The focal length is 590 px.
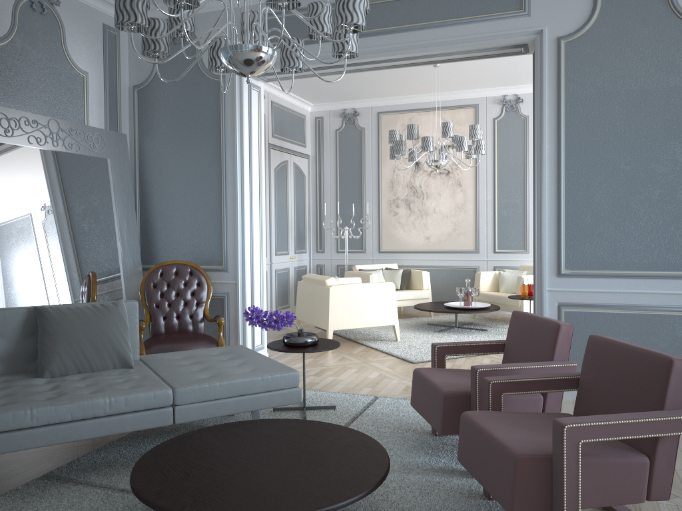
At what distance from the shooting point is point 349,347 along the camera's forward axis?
17.1 ft

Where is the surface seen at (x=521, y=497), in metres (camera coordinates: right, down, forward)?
(0.54, 0.75, 1.75)

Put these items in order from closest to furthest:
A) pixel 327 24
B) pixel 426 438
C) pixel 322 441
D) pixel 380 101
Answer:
pixel 322 441
pixel 327 24
pixel 426 438
pixel 380 101

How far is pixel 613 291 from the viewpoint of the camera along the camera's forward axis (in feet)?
11.4

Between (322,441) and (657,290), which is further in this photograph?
(657,290)

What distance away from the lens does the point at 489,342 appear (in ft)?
9.69

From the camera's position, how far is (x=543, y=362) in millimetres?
2488

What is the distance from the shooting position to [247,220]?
4.34 meters

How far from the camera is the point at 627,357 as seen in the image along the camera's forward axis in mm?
2018

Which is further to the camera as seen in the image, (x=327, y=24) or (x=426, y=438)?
(x=426, y=438)

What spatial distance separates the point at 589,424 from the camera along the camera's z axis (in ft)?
5.62

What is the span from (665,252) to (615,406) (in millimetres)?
1705

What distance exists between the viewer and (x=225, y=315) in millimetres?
4360

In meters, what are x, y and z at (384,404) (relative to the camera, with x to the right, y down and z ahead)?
(0.26, 0.93, 3.45)

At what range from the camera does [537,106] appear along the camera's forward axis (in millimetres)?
3601

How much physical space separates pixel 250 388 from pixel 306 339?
0.63 meters

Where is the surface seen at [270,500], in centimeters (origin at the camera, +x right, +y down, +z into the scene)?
(-21, 75, 174)

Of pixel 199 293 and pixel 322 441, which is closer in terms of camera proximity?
pixel 322 441

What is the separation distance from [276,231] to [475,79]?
9.49 ft

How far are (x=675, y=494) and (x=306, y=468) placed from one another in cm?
146

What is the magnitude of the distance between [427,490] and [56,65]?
11.5 feet

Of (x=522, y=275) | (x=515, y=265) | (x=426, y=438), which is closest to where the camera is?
(x=426, y=438)

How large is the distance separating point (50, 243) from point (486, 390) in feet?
9.45
